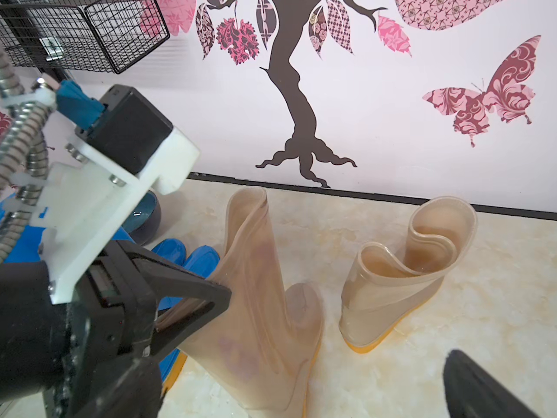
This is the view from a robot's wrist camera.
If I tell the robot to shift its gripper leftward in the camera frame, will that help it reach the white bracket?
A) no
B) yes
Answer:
B
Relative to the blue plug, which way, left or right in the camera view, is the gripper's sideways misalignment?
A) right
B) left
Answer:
A
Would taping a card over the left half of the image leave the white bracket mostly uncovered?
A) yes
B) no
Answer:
B
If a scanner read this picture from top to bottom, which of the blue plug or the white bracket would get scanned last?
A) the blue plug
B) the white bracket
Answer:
B
